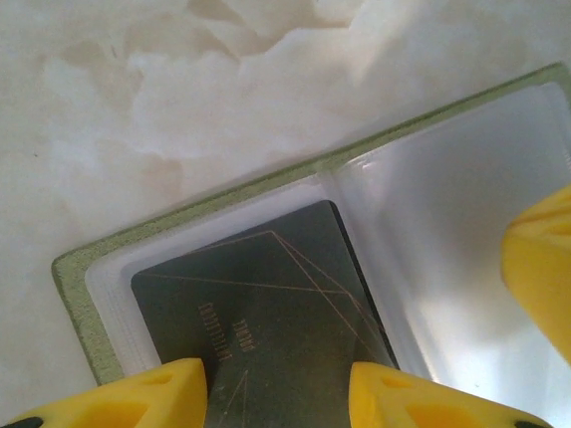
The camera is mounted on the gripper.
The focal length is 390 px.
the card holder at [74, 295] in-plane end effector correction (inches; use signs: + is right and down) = (-2, -1)
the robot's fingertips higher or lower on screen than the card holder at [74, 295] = lower
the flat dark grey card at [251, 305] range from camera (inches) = 4
